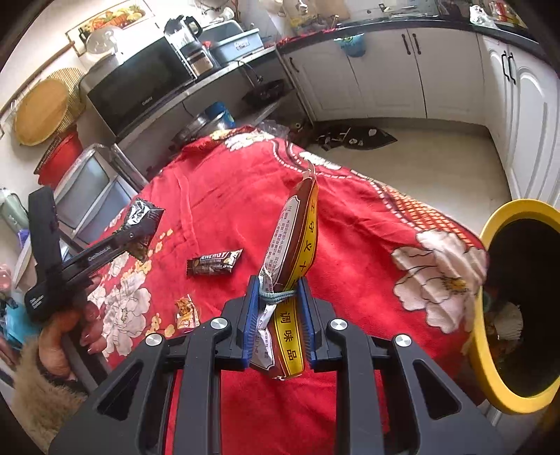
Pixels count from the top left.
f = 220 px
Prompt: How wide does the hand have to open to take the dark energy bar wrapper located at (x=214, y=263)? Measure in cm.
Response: 2.5 cm

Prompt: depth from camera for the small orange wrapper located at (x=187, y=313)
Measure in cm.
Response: 21.1 cm

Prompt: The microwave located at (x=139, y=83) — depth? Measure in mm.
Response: 562 mm

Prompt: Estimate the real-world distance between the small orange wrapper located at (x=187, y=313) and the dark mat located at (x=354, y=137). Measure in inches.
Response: 56.2 in

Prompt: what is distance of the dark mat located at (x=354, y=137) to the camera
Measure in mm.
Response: 1284 mm

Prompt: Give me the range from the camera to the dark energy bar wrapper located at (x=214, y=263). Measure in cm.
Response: 23.1 cm

